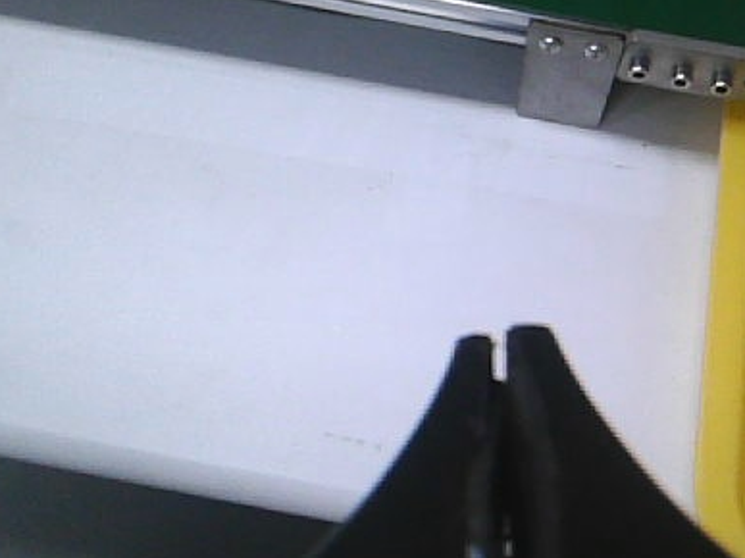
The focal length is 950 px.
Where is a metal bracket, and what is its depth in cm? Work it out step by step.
Position in the image: (572, 62)
Edge pixels: (523, 66), (612, 82)
Apparent size = √((612 − 523)² + (82 − 66)²) = 90 px
True size ≈ 3.3 cm
Depth = focal length × true size ÷ apparent size = 950 × 3.3 ÷ 90 = 34.8 cm
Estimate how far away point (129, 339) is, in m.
0.336
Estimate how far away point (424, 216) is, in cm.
36.1
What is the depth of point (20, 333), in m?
0.336
